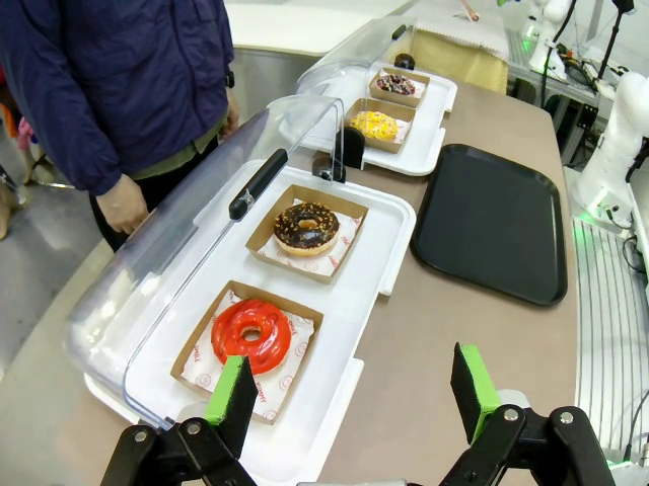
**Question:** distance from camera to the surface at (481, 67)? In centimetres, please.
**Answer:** 124.7

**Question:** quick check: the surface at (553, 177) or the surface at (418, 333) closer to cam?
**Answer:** surface at (418, 333)

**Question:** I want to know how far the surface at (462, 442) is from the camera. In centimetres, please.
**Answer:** 35.8

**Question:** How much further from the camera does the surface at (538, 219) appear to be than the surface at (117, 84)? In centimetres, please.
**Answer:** 9.8

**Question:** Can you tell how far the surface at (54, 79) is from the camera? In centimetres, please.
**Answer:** 39.4

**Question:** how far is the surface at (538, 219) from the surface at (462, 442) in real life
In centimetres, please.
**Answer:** 43.5

